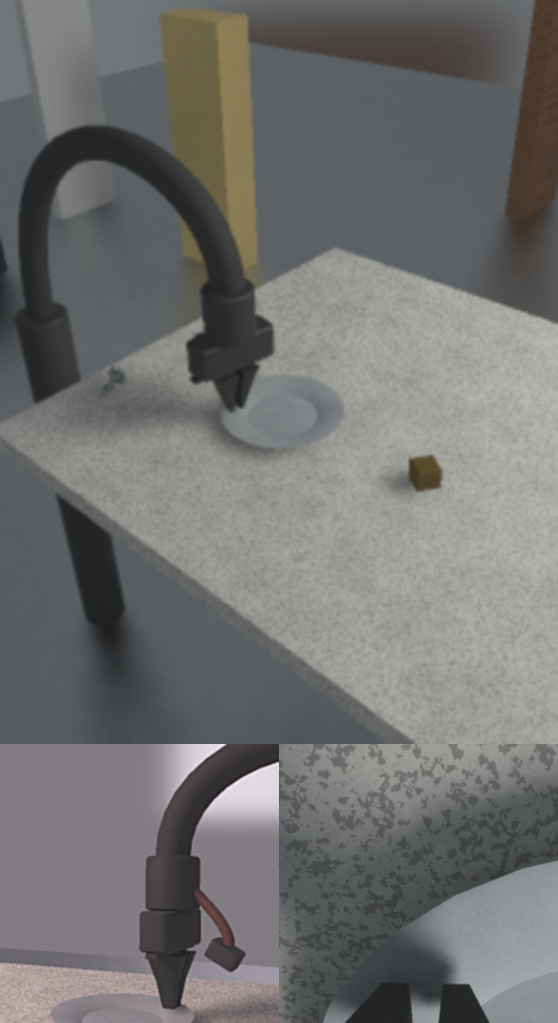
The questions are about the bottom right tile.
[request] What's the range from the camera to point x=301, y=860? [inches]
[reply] 3.5 inches
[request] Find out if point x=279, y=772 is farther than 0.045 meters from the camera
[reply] Yes
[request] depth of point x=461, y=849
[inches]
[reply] 3.2 inches
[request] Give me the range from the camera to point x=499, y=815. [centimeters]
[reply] 7.7 centimeters
